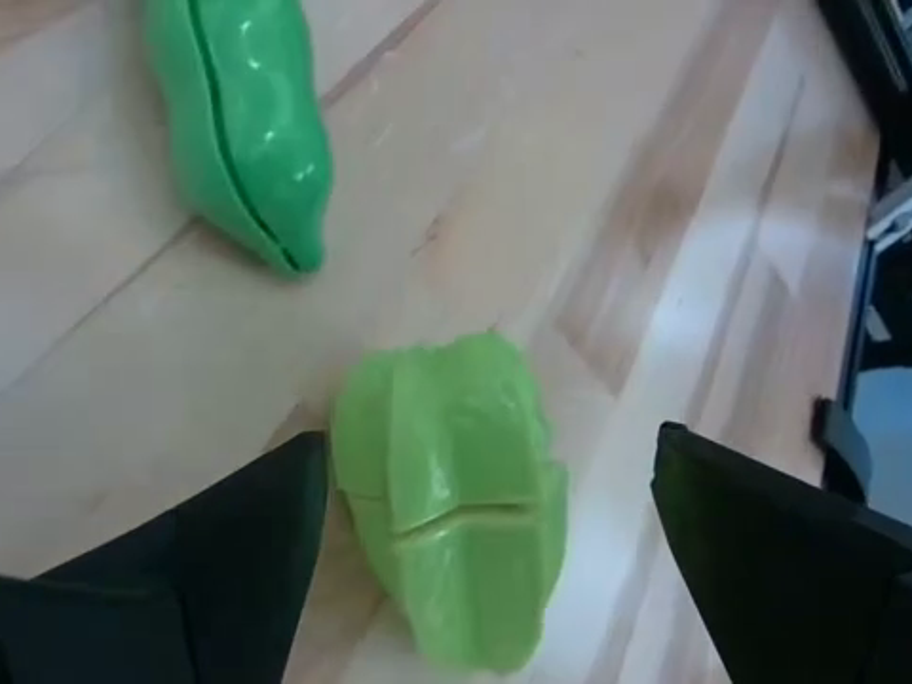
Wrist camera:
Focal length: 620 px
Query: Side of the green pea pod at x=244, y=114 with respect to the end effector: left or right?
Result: left
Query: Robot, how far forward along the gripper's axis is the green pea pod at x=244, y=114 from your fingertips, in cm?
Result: 2.8 cm
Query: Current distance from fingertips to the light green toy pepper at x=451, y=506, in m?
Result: 0.015 m
